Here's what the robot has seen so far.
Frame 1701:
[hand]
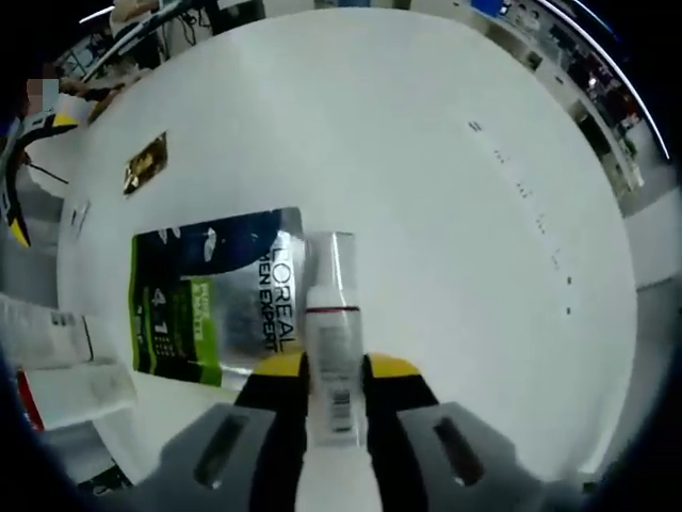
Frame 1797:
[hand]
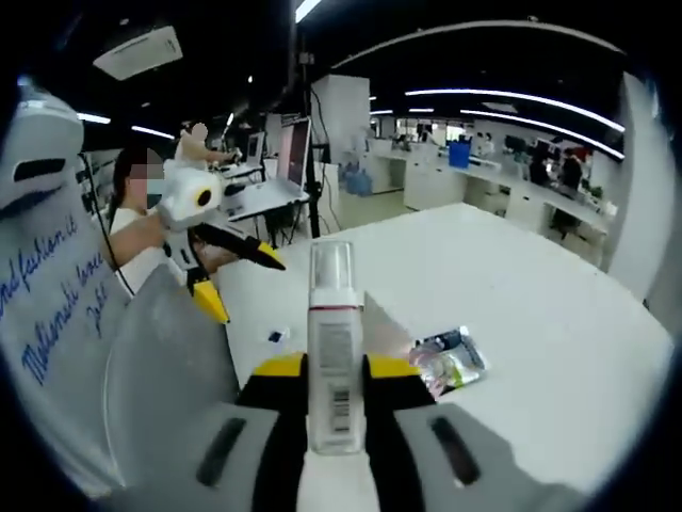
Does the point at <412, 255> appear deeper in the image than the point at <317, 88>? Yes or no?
No
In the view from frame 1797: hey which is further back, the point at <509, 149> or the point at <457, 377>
The more distant is the point at <509, 149>.
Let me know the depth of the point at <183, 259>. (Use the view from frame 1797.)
Roughly 21.2 cm.
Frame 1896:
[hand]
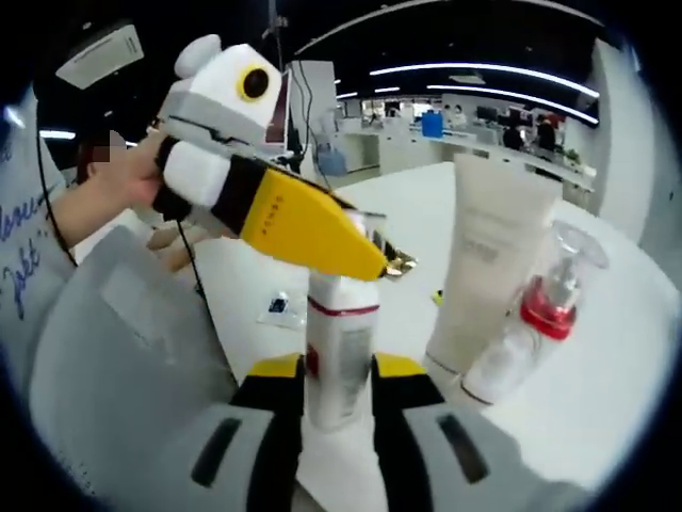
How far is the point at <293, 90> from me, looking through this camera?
It's 342.7 cm away.
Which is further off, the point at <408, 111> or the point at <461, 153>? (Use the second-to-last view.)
It would be the point at <408, 111>.
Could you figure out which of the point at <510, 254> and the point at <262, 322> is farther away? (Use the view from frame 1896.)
I think the point at <262, 322>.
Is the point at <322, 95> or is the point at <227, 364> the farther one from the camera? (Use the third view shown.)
The point at <322, 95> is the more distant one.
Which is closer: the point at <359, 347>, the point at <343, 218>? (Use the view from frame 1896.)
The point at <343, 218> is closer.
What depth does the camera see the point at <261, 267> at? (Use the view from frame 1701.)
Close to 13.3 cm.
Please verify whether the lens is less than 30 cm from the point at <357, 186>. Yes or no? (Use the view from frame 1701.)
Yes
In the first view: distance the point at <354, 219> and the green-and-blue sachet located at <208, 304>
About 11.2 cm apart.
